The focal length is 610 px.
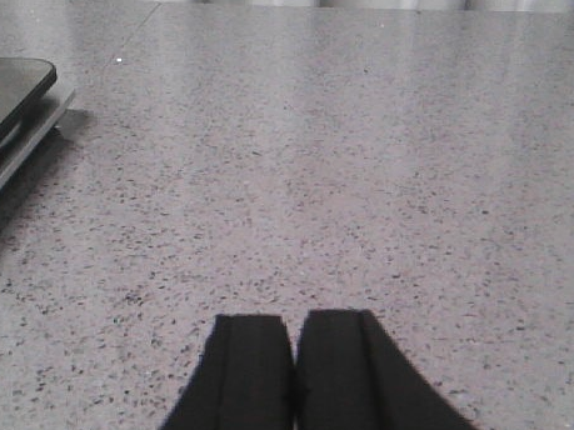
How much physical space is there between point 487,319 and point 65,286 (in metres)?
0.163

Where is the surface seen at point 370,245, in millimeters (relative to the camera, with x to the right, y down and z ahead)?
(37, 14, 275)

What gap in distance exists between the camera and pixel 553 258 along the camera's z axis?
0.271 meters

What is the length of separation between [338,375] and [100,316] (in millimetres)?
162

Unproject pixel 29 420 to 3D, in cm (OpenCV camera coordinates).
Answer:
(-7.8, 6.2, 19.0)

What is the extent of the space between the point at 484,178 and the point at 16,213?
0.238m

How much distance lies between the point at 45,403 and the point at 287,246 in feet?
0.382

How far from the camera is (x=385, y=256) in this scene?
0.880ft

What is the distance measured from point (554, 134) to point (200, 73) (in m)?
0.253

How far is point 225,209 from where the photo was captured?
29.7cm

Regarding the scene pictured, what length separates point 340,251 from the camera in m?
0.270

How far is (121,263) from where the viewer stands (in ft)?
0.849

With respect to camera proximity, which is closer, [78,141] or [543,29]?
[78,141]

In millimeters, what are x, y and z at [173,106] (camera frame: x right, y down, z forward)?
(-76, -72, 406)

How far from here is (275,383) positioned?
0.086m

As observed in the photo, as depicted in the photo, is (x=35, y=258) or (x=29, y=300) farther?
(x=35, y=258)

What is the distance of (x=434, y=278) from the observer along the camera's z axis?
0.256 metres

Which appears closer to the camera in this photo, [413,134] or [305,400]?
[305,400]

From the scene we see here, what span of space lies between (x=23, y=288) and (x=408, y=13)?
0.521 metres

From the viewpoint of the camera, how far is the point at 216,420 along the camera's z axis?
3.09 inches

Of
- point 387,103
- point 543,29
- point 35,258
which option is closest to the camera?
point 35,258

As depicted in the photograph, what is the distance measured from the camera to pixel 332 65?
0.490 meters

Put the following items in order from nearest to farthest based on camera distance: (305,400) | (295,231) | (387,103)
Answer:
1. (305,400)
2. (295,231)
3. (387,103)
